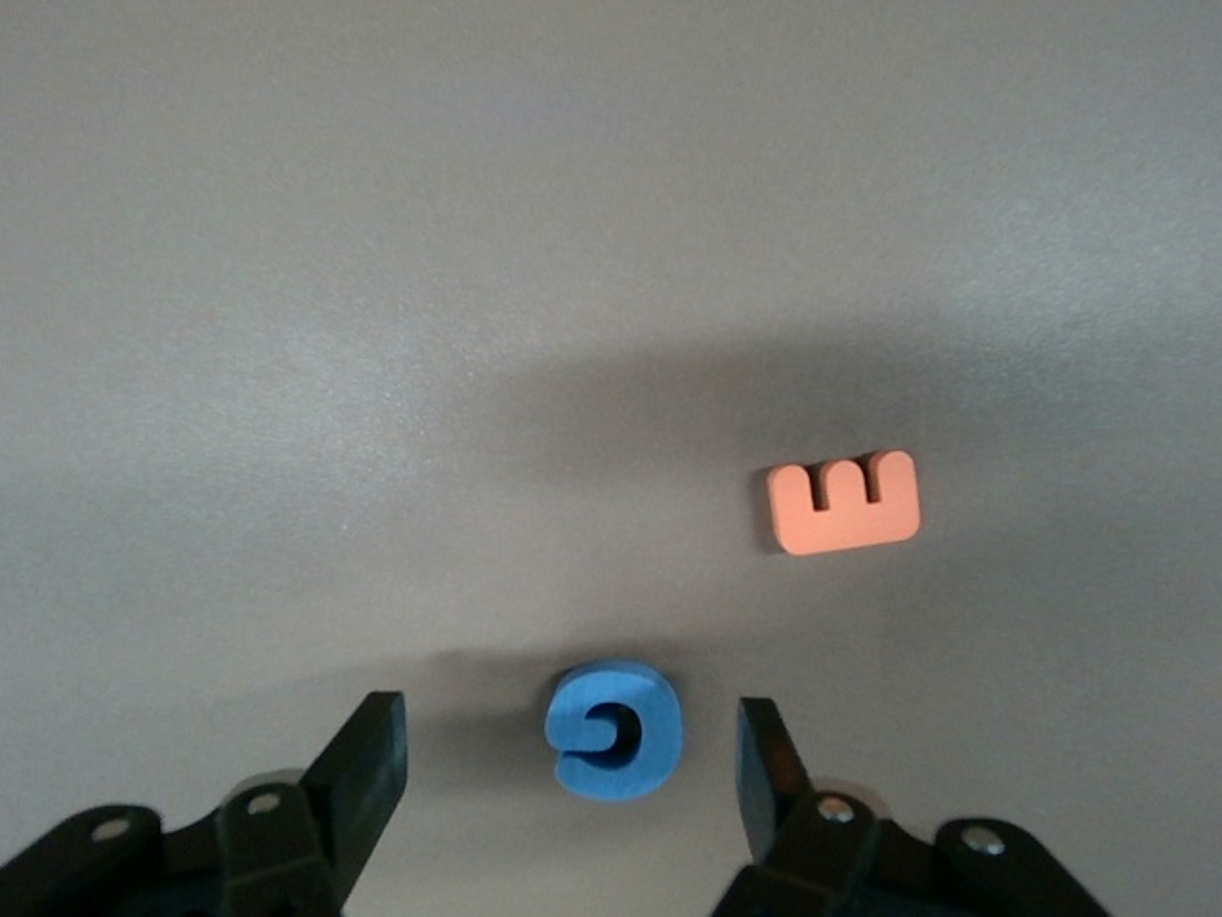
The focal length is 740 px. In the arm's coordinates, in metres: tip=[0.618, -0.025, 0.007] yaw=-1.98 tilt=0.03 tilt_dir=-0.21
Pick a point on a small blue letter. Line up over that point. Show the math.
Small blue letter: at (613, 726)
Spot straight below the gripper: (572, 732)
Error right in the picture ≈ 0.009 m
Error up in the picture ≈ 0.001 m
Picture right, in the arm's axes = (cos(yaw), sin(yaw)) = (cos(-1.98), sin(-1.98)) = (-0.398, -0.917)
Picture up, in the arm's axes = (-sin(yaw), cos(yaw)) = (0.917, -0.398)
Move = error right · picture right + error up · picture up = 0.009 · (-0.398, -0.917) + 0.001 · (0.917, -0.398) = (-0.003, -0.009) m
Target = tip + move = (0.618, -0.025) + (-0.003, -0.009) = (0.615, -0.034) m
Length of the move = √((-0.003)² + (-0.009)²) = 0.009 m
Lined up before the move (within 0.02 m)? 0.009 < 0.02, so yes
